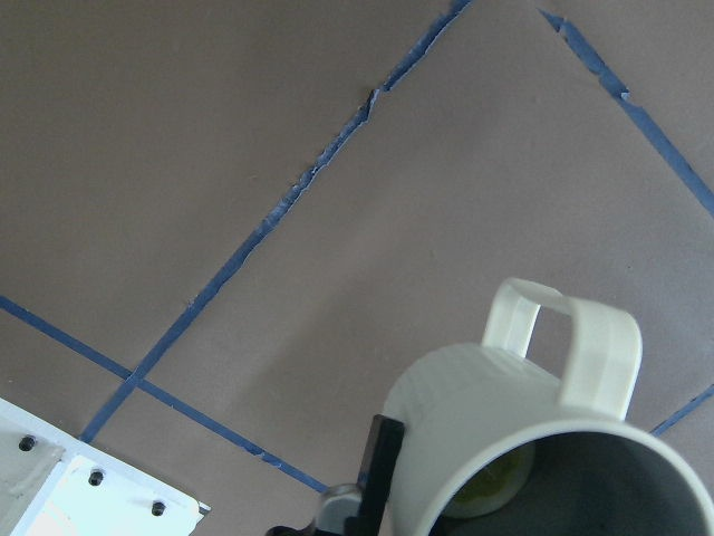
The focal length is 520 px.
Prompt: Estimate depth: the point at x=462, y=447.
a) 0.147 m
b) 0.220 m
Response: a) 0.147 m

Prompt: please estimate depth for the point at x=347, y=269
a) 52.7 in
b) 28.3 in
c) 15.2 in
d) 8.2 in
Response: c) 15.2 in

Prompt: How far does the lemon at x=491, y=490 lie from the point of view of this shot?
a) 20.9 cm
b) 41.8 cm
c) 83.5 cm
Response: a) 20.9 cm

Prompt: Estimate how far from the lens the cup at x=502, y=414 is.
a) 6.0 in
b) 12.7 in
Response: a) 6.0 in

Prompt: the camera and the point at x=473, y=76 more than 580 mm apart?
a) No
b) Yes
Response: a) No

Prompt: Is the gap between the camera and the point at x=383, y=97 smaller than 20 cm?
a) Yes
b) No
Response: b) No

